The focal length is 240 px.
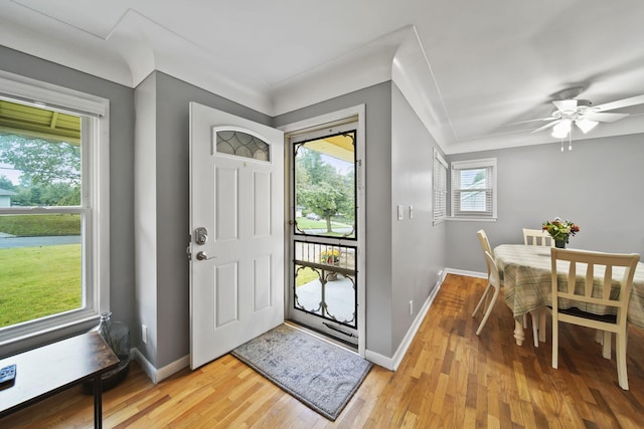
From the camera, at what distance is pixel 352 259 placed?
2299 mm

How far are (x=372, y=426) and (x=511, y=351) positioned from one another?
160 cm

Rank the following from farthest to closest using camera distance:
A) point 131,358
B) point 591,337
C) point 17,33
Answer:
point 591,337, point 131,358, point 17,33

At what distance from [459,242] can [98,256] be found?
4961mm

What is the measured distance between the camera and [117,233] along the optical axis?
1.87 meters

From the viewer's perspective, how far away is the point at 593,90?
7.73ft

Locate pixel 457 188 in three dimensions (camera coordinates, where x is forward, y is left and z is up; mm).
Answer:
(4426, -2493, 482)

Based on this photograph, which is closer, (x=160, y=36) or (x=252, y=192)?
(x=160, y=36)

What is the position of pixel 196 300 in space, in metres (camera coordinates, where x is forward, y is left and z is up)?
(1.82, 0.95, -0.65)

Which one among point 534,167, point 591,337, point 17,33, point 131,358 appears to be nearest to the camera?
point 17,33

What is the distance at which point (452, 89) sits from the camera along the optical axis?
239cm

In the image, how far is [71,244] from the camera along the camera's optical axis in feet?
5.82

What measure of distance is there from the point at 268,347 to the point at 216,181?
1500 millimetres

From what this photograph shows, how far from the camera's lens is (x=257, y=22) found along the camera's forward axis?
4.96 ft

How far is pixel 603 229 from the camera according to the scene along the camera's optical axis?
11.1 ft

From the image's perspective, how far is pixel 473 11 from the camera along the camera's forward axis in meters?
1.41

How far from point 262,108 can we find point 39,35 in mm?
1511

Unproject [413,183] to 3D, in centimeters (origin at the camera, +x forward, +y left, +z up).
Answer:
(243, -92, 31)

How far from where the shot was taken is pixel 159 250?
1.74 m

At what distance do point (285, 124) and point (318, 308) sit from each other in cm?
194

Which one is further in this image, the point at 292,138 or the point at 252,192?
the point at 292,138

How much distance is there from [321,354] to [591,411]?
1.77 meters

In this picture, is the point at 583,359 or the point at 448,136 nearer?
the point at 583,359
